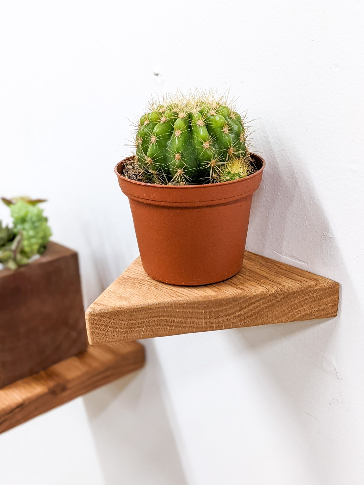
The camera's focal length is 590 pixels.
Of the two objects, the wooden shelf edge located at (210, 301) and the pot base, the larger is the wooden shelf edge.
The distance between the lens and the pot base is 0.354 meters.
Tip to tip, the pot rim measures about 0.082 meters.
